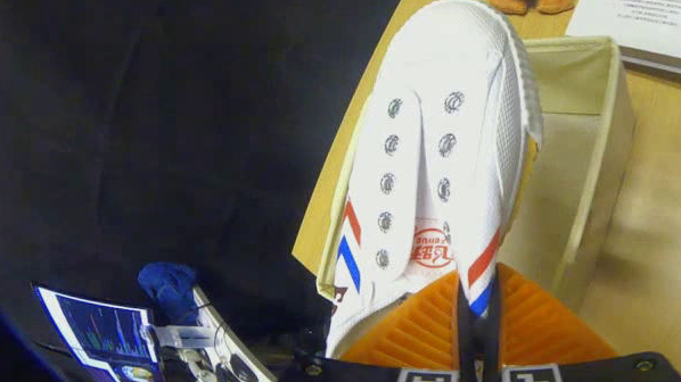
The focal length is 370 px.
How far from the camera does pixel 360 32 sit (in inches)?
37.36

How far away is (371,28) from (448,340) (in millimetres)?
1030

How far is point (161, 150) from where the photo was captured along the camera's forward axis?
818 millimetres

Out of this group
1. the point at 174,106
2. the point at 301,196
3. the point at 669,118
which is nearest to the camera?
the point at 669,118

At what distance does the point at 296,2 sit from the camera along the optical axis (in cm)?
81.0

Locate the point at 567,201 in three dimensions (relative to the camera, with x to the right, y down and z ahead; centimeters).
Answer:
(22.0, 2.0, 32.2)

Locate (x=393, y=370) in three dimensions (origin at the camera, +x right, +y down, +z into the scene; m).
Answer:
(0.008, 0.049, 0.080)

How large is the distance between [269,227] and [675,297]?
1015 millimetres

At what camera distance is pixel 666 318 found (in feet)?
0.79

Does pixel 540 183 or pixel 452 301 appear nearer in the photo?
pixel 452 301

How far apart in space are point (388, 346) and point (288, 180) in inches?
39.02

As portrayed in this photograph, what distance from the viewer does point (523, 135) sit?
112 mm

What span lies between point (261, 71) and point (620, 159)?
2.689 ft

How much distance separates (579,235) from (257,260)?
107.1cm

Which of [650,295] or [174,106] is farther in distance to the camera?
[174,106]

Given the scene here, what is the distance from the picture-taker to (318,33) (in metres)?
0.89

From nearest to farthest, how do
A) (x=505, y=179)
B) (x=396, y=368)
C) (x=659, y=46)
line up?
(x=396, y=368)
(x=505, y=179)
(x=659, y=46)

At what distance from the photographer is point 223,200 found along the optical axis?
98.9 cm

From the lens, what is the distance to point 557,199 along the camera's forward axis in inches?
13.03

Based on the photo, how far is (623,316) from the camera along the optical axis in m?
0.27

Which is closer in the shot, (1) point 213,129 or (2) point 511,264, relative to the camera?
(2) point 511,264

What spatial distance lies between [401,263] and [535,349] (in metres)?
0.07

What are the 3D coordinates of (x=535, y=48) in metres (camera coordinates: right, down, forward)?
(0.126, -0.109, 0.206)
